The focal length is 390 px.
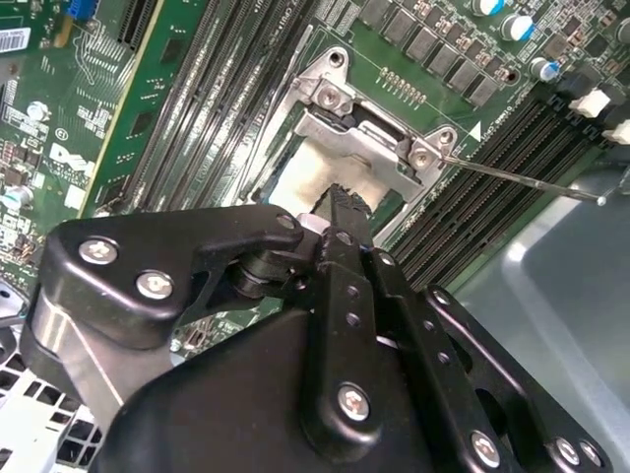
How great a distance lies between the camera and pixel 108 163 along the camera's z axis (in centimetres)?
14.2

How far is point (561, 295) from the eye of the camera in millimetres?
159

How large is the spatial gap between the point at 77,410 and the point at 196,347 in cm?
8.9

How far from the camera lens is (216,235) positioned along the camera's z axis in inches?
3.59

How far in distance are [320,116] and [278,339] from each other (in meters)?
0.105

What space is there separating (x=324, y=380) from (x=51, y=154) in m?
0.169

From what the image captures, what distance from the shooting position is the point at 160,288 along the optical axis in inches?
2.71

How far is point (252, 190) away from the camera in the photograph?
17.4cm

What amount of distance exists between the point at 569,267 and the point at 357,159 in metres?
0.100

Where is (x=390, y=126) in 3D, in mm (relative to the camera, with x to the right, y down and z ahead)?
(31, -44, 159)

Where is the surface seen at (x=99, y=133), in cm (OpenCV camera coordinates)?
(-9.1, -4.3, 16.5)

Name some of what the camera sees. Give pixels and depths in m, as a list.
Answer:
- cover (354, 133): 0.152 m
- cpu (296, 177): 0.166 m
- thin metal locking lever (522, 177): 0.170 m

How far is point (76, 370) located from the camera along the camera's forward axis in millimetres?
66

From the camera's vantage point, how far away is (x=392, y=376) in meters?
0.082

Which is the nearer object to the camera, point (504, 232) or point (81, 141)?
point (81, 141)

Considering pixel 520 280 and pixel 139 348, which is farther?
pixel 520 280

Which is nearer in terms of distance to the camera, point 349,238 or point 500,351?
point 500,351

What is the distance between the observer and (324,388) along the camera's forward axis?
2.43 inches
